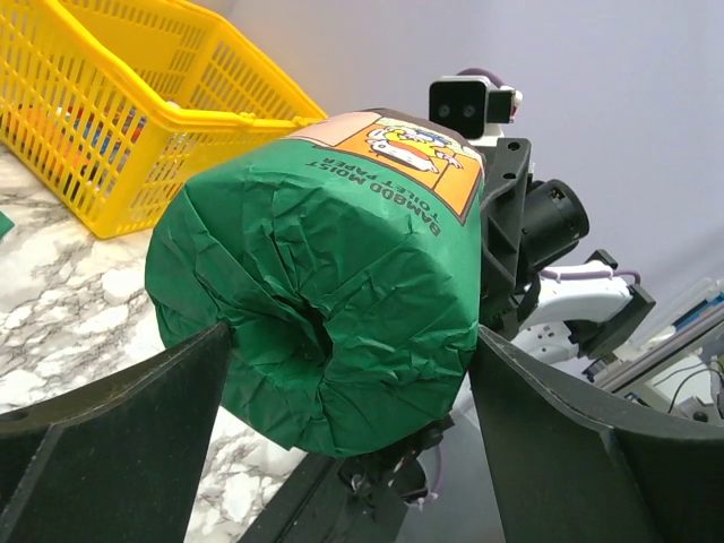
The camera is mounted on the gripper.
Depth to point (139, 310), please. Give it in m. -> Maybe 0.571 meters.
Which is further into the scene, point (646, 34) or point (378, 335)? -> Point (646, 34), it's more distant.
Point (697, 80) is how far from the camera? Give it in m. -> Its depth is about 0.675 meters.
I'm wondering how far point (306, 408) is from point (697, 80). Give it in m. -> Looks like 0.823 meters.
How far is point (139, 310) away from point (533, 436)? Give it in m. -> Somewhere around 0.582 meters.
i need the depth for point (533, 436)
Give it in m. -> It's 0.089 meters away.
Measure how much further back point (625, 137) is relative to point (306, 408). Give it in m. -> My estimate is 0.575 meters.
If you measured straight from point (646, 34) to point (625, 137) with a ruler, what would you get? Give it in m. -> Approximately 0.152 meters.
